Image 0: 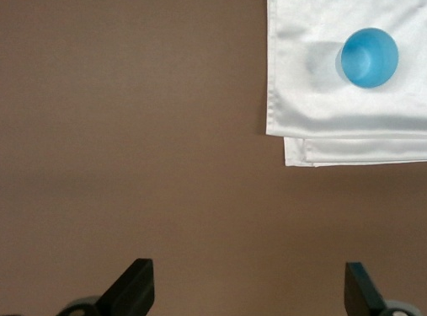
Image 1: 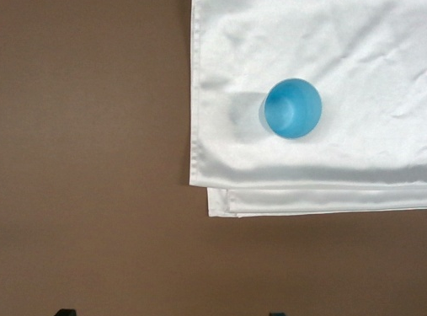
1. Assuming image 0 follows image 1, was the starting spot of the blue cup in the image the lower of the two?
Yes.
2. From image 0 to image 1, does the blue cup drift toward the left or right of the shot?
Left.
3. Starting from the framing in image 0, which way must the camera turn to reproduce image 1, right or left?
Right.
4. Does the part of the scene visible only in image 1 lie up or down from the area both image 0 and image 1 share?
Up.
